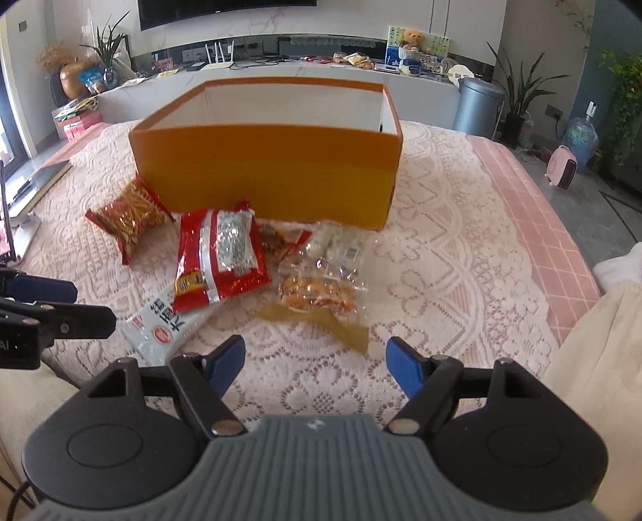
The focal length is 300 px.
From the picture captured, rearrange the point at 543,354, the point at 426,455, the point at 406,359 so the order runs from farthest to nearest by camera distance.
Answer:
the point at 543,354 > the point at 406,359 > the point at 426,455

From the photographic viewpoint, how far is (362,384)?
21.1 cm

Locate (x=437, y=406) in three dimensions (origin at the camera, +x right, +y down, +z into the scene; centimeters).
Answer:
(3.1, 3.5, 6.7)

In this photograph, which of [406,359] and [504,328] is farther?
[504,328]

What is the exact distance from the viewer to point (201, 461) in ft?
0.150

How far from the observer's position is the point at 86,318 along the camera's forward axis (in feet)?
0.385

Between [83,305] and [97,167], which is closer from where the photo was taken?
[83,305]

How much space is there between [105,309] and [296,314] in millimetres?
143

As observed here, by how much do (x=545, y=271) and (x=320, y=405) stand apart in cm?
31.6

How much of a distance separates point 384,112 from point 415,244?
199mm

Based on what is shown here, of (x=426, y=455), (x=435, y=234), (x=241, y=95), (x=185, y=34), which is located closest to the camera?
(x=426, y=455)

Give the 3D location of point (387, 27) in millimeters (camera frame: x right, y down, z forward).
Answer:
(418, -1460, 1333)

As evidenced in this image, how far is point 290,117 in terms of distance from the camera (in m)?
0.433

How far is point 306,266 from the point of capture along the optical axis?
0.829ft

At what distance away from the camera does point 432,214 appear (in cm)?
35.4

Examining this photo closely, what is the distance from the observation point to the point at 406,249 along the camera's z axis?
31.1 centimetres

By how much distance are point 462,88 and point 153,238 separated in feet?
5.503

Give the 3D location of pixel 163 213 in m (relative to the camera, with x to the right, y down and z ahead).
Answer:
(-0.176, -0.065, 0.308)

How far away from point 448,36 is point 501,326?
6.353 feet

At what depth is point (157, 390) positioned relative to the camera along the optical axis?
0.254 feet

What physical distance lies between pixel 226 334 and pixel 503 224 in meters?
0.368

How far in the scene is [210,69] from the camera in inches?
55.63

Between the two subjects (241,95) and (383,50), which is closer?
(241,95)
